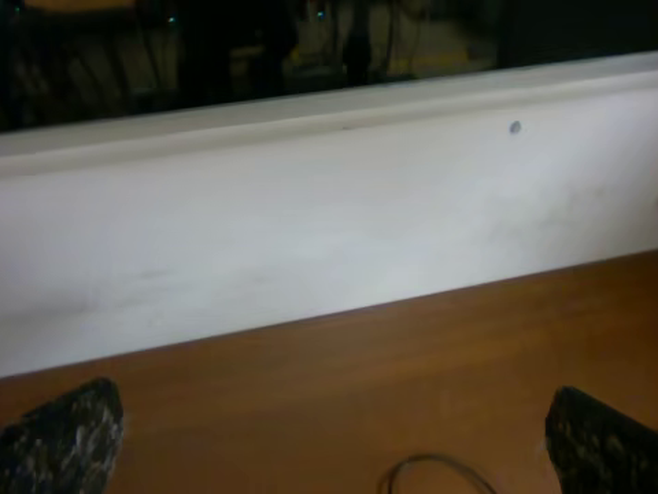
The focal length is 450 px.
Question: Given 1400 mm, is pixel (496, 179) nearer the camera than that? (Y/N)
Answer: Y

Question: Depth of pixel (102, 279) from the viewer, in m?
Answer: 0.643 m

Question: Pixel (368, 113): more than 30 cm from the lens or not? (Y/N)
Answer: Y

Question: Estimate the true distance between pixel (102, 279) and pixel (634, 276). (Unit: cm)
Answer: 93.8 cm

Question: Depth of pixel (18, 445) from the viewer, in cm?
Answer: 6.6 cm

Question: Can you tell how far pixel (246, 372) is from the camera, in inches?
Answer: 28.7 in

